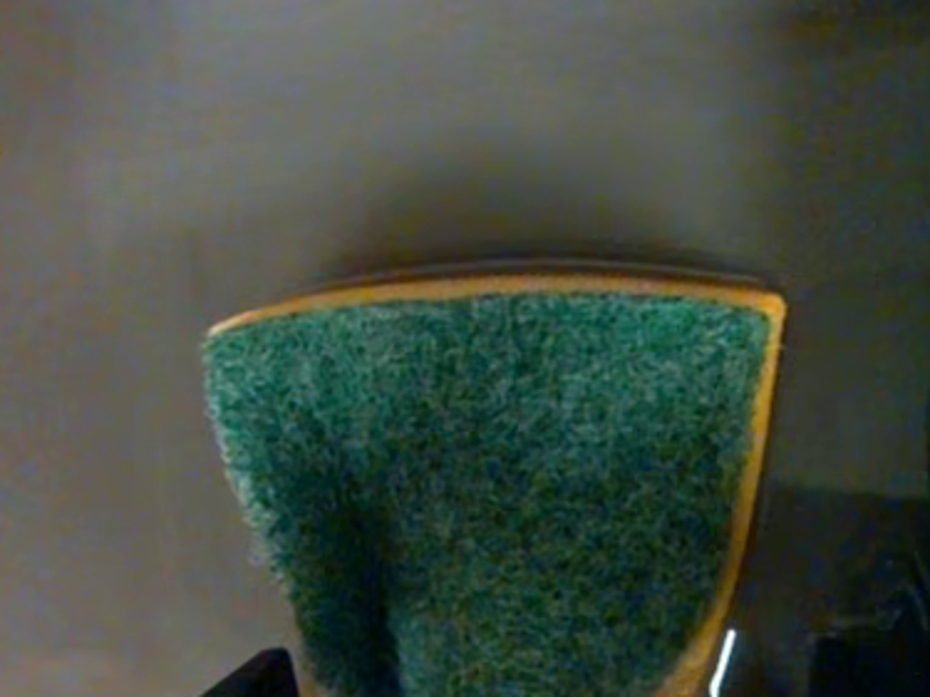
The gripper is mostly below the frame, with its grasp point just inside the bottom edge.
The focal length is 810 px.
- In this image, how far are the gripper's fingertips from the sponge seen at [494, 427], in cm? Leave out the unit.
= 3.3
